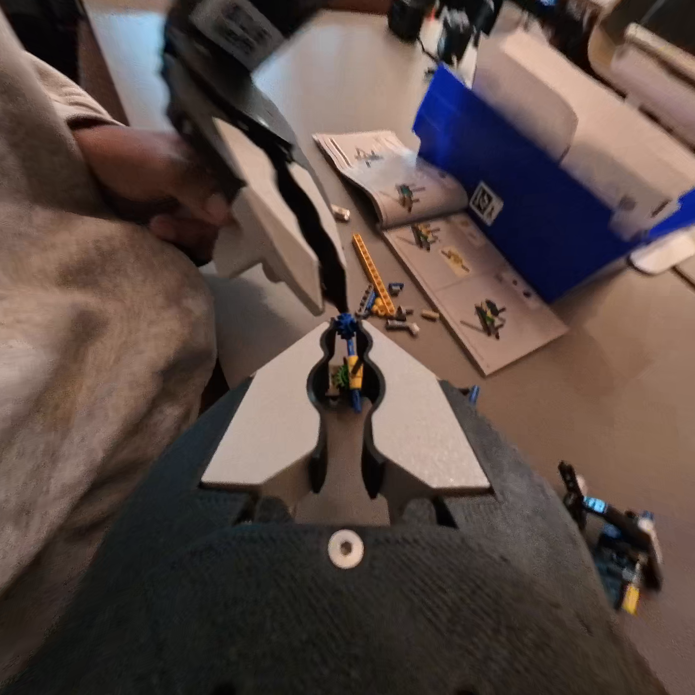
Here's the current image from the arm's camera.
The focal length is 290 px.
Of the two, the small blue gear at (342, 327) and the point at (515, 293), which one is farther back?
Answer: the point at (515, 293)
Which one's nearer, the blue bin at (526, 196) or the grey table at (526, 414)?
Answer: the grey table
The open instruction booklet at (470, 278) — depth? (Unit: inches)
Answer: approximately 12.4 in
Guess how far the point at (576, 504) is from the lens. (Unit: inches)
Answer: approximately 8.1 in
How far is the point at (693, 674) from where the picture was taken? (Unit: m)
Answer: approximately 0.185 m
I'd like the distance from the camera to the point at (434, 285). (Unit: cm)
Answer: approximately 30.0 cm
